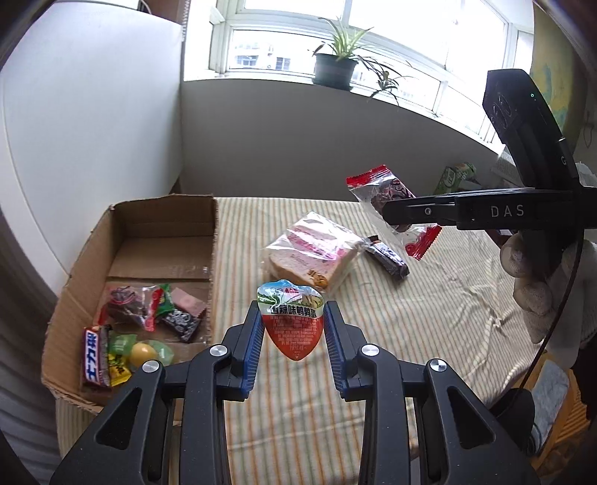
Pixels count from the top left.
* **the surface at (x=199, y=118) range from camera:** 60.9 centimetres
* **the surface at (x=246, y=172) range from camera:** 77.1 centimetres
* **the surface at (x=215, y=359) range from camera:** 7.1 centimetres
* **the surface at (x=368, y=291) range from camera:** 28.2 centimetres
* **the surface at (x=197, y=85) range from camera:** 53.0 centimetres
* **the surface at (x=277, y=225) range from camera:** 34.5 centimetres
